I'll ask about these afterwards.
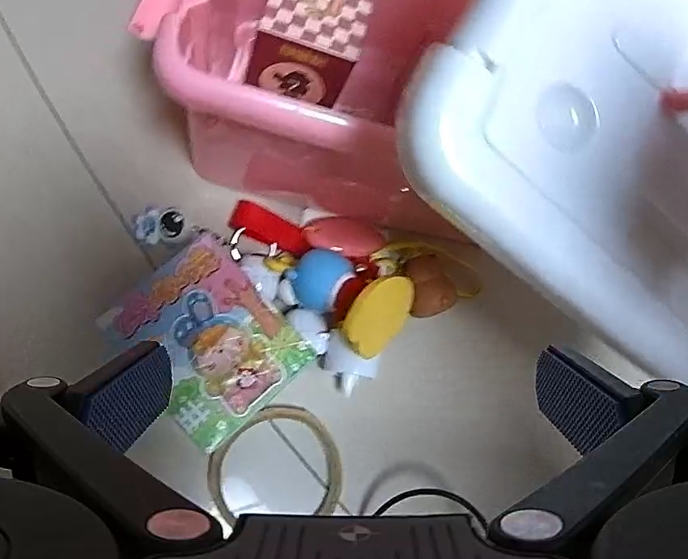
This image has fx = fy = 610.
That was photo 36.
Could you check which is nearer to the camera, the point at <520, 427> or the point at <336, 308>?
the point at <336, 308>

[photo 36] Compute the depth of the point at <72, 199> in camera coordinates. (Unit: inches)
14.8 inches

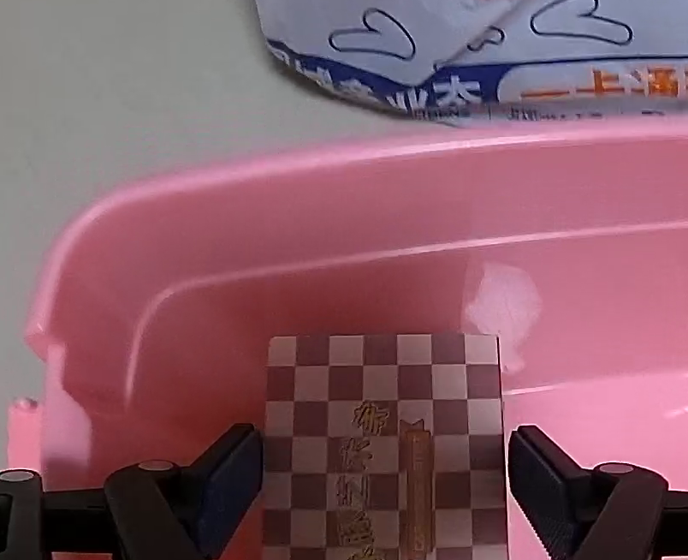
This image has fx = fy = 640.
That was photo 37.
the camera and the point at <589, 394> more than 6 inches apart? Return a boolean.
true

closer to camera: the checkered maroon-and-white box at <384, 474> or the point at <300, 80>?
the checkered maroon-and-white box at <384, 474>

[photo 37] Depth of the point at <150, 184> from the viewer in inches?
5.5 inches

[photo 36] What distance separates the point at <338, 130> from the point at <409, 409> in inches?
8.4 inches

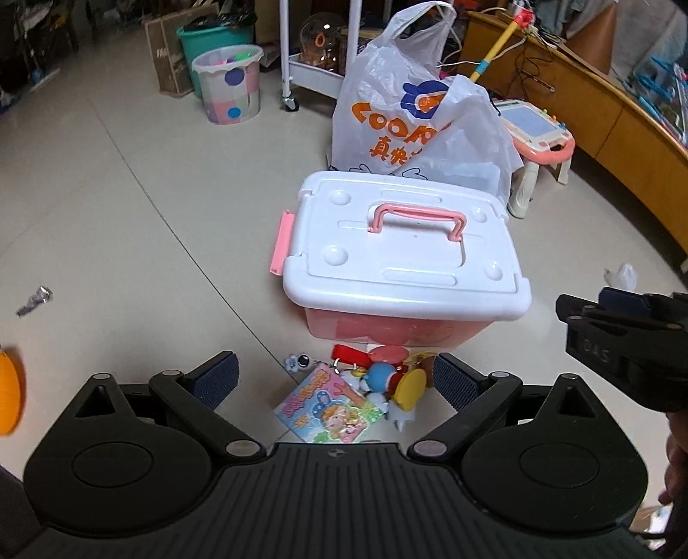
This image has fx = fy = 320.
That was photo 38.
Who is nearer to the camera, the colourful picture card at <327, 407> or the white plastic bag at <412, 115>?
the colourful picture card

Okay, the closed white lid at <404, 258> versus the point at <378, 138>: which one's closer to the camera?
the closed white lid at <404, 258>

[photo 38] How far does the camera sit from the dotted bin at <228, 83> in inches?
25.1 inches

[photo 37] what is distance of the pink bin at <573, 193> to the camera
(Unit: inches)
5.8 inches

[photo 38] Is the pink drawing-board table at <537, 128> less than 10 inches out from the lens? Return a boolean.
false

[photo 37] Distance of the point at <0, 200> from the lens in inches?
13.8 inches

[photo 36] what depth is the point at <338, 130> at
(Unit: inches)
10.4 inches

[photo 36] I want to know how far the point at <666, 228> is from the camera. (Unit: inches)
8.4 inches

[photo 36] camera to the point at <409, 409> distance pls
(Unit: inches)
15.9 inches

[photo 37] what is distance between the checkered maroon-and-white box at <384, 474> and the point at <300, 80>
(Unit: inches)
10.5 inches

